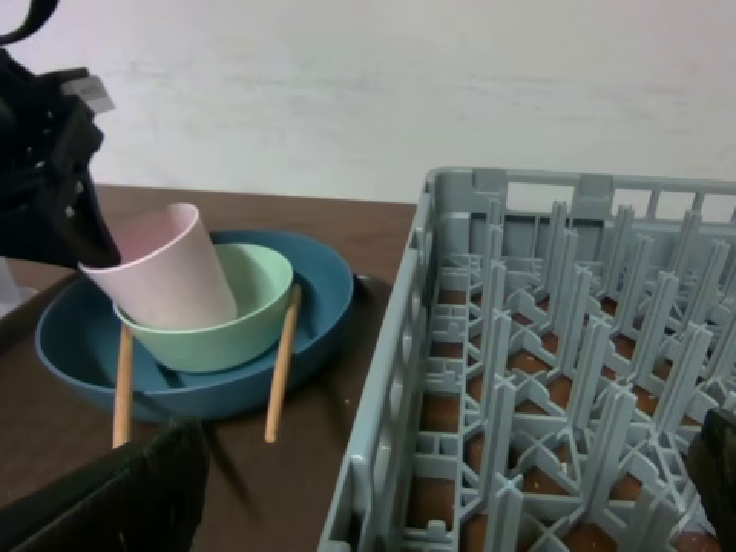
(1) Is the pink cup at <164, 284> left or right of the robot hand?
Solution: It's left for the pink cup at <164, 284>.
(2) Camera-to-pink cup at <164, 284> range? A rough figure will do.
Solution: 305 mm.
